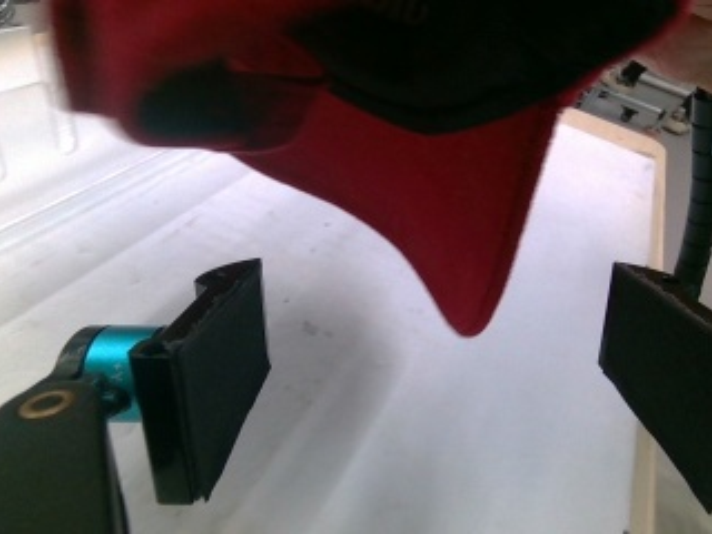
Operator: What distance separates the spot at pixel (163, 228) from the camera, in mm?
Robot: 275 millimetres
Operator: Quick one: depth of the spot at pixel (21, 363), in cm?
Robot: 20.4 centimetres
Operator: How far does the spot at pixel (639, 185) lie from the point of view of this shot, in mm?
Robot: 420 millimetres
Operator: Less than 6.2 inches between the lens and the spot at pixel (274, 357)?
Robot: No
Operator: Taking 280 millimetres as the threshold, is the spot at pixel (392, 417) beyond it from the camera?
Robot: No
